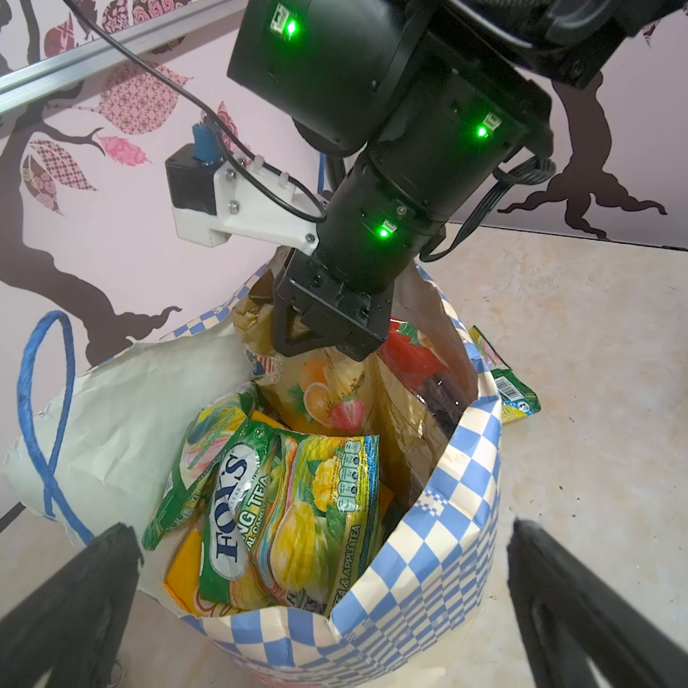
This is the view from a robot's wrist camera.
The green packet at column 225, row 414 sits 25.7 centimetres from the gripper's fingertips.
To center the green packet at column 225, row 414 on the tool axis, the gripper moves 7.9 centimetres to the left and 12.7 centimetres down.
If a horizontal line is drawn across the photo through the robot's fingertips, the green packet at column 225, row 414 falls above it.
